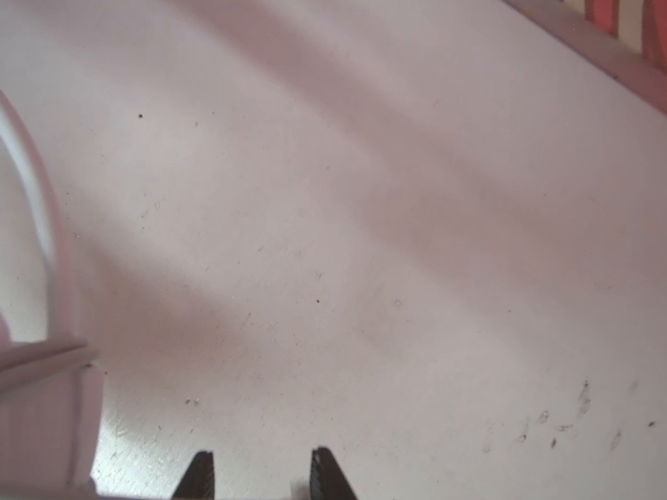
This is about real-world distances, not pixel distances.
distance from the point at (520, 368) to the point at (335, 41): 22 centimeters
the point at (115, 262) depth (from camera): 20 centimeters
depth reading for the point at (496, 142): 24 centimeters
